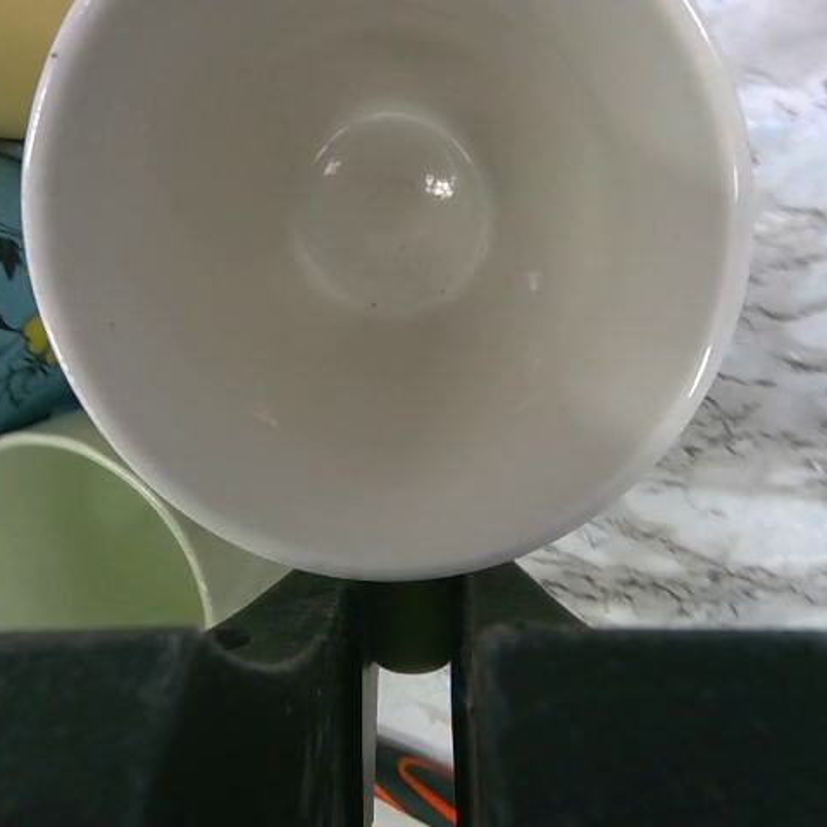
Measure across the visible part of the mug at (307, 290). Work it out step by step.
Actual span: about 8.6 cm
Opposite edges: (35, 290), (743, 290)
Span in pixels = 743 - 35 = 708 px
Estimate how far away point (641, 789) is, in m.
0.030
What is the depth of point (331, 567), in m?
0.087
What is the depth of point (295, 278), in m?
0.121
